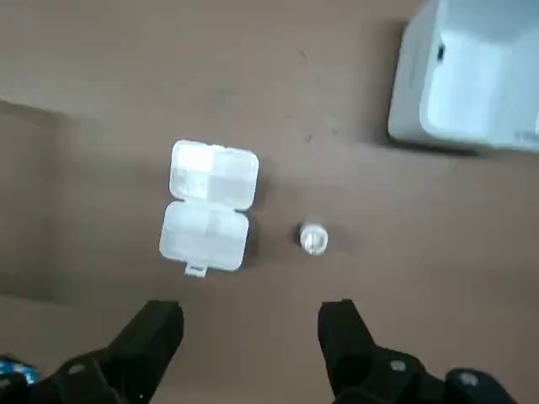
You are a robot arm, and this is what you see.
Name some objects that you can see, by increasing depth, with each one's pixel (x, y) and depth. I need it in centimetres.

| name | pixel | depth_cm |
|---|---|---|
| small white cylinder | [313, 236] | 39.0 |
| white plastic bin | [467, 74] | 39.5 |
| white plastic bin | [204, 230] | 42.6 |

